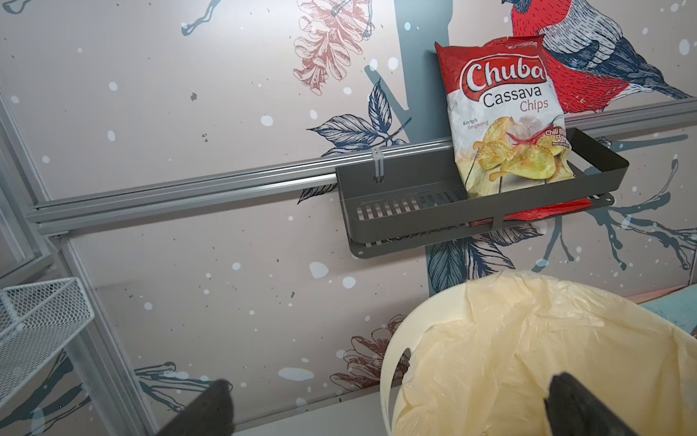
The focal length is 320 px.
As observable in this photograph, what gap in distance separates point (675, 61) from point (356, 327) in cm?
76.0

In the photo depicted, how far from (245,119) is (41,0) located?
0.817 ft

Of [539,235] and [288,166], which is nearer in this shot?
[288,166]

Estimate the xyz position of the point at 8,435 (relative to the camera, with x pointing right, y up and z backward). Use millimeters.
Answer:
(-395, -239, -430)

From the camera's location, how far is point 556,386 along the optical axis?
0.087 meters

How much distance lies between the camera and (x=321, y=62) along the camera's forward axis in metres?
0.483

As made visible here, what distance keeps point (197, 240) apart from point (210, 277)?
62 millimetres

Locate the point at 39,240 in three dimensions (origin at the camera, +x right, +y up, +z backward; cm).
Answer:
(-40.4, -2.8, -47.4)

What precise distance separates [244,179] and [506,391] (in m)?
0.431

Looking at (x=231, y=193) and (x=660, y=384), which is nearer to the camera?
(x=660, y=384)

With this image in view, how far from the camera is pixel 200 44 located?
457 millimetres

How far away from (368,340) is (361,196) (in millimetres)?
292

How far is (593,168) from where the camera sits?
0.469 meters

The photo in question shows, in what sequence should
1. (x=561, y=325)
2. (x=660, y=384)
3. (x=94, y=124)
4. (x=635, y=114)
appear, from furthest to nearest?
1. (x=635, y=114)
2. (x=94, y=124)
3. (x=561, y=325)
4. (x=660, y=384)

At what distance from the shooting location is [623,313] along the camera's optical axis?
278 millimetres

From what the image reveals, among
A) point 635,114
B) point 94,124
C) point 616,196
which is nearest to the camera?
point 94,124

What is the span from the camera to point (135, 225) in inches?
20.42

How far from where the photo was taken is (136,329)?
56.9 centimetres

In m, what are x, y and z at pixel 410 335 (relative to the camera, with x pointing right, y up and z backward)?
(0.066, -0.113, -0.328)

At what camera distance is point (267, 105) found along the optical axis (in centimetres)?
49.0

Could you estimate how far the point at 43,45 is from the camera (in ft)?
1.428

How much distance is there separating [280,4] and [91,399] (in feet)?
2.053

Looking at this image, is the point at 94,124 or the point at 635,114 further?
the point at 635,114
